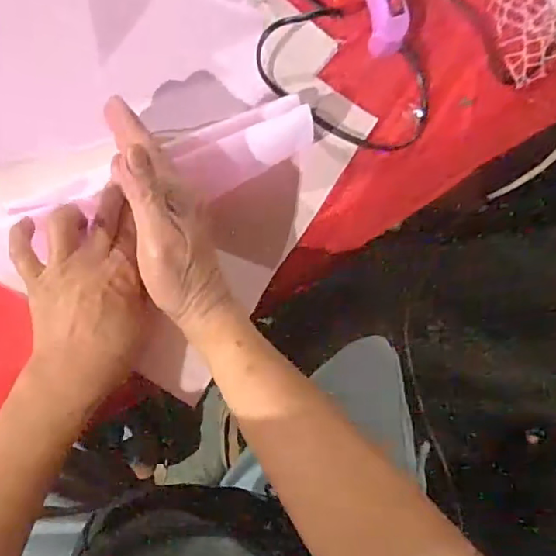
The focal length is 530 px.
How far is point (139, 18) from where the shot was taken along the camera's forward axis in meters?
0.422

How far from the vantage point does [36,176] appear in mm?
386

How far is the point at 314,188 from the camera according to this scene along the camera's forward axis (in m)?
0.429

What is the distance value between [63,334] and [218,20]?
10.52 inches

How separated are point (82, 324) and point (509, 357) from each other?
24.03 inches

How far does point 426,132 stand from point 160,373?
0.918 feet

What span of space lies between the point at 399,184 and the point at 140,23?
0.763 feet

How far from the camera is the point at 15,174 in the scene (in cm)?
38.2

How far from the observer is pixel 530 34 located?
1.555 feet

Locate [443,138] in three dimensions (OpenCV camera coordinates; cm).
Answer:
(12.3, -10.2, 47.0)

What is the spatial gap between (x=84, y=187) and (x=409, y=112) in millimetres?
253

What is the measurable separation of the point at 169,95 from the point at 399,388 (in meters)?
0.309

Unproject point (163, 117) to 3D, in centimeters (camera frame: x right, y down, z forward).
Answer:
(-8.9, -11.6, 41.1)

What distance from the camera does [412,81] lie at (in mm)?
457

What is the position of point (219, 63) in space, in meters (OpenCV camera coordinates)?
(-0.049, -0.156, 0.429)

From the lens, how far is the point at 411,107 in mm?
456

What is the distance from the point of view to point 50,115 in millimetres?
397

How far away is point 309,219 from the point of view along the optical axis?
0.424 metres

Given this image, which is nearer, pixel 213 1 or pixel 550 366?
pixel 213 1
